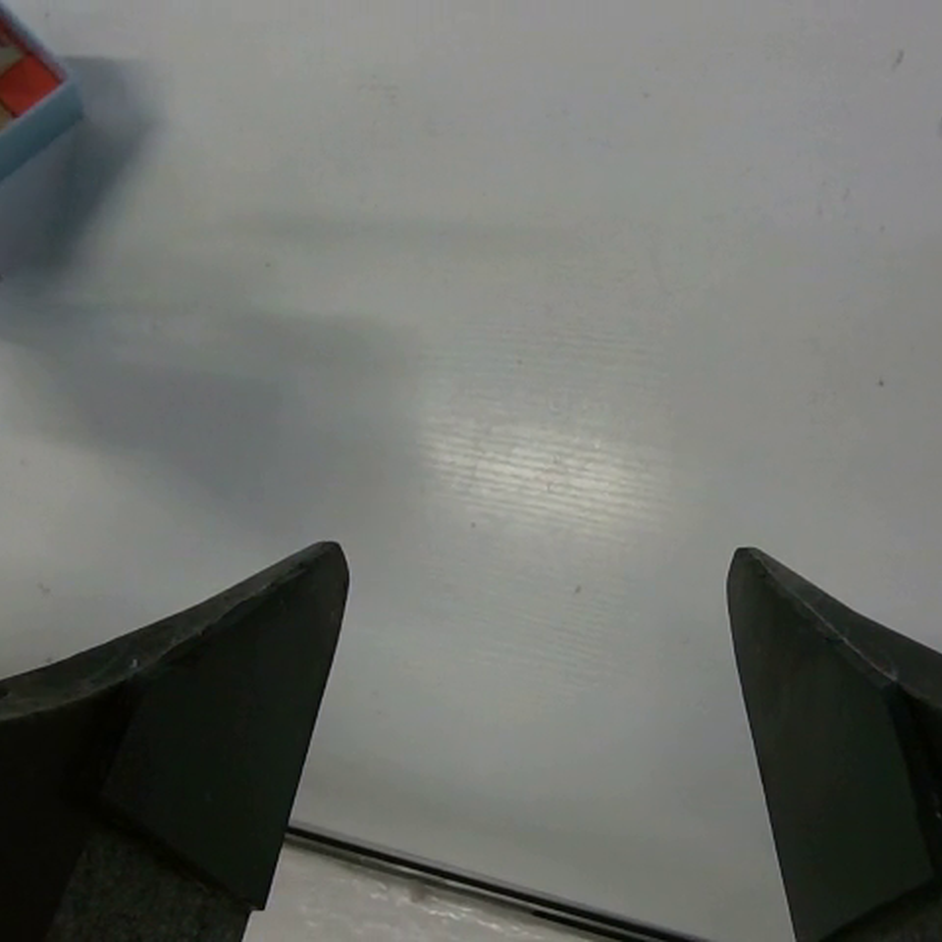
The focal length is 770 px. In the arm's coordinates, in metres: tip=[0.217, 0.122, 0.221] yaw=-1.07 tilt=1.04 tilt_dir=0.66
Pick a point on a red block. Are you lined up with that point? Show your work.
Red block: pixel (28, 83)
Going straight down, the gripper lands at: (678, 574)
Offset right in the picture ~ -0.336 m
Offset up in the picture ~ 0.263 m
Picture right, in the arm's axes = (cos(yaw), sin(yaw)) = (cos(-1.07), sin(-1.07)) = (0.480, -0.877)
Picture up, in the arm's axes = (-sin(yaw), cos(yaw)) = (0.877, 0.480)
Move = offset right * picture right + offset up * picture up = -0.336 * (0.480, -0.877) + 0.263 * (0.877, 0.480) = (0.069, 0.421) m
New position = tip + move = (0.217, 0.122) + (0.069, 0.421) = (0.286, 0.543) m
Length of the move = sqrt(0.069**2 + 0.421**2) = 0.427 m
Lined up (within 0.02 m)? 0.427 >= 0.02, so no
